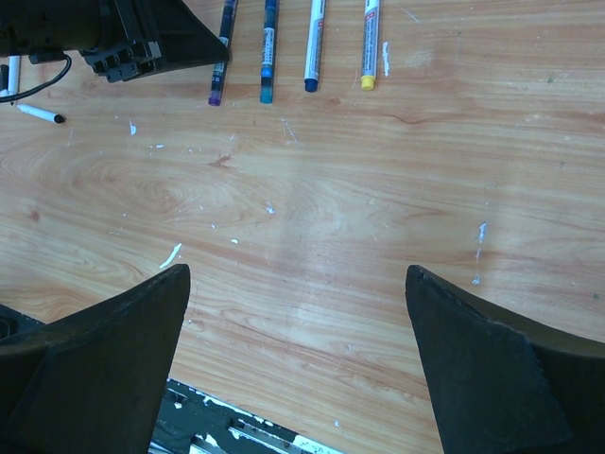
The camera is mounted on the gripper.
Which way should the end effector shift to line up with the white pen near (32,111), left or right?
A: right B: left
B
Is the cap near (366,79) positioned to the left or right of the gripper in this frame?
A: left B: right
B
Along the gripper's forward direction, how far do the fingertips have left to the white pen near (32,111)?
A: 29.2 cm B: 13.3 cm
A
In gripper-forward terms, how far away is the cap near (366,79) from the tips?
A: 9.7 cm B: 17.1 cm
B
